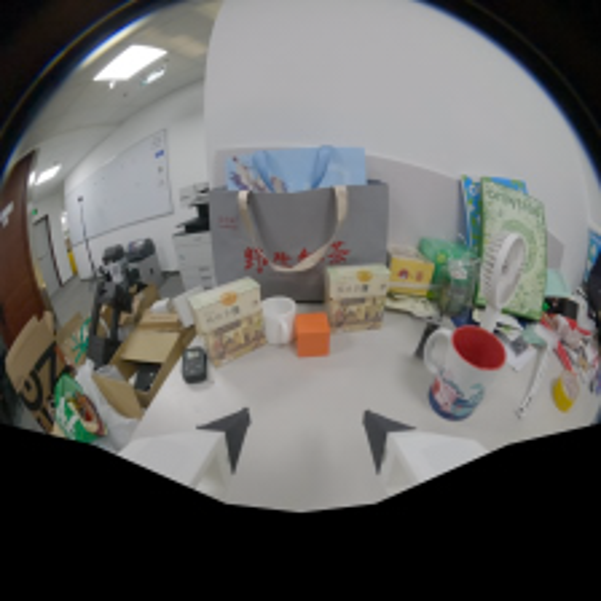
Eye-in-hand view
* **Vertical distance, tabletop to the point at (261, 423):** 0.0 centimetres
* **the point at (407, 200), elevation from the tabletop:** 21.2 centimetres
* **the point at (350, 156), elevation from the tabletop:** 30.0 centimetres
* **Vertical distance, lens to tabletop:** 24.7 centimetres
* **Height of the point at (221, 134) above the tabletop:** 39.7 centimetres
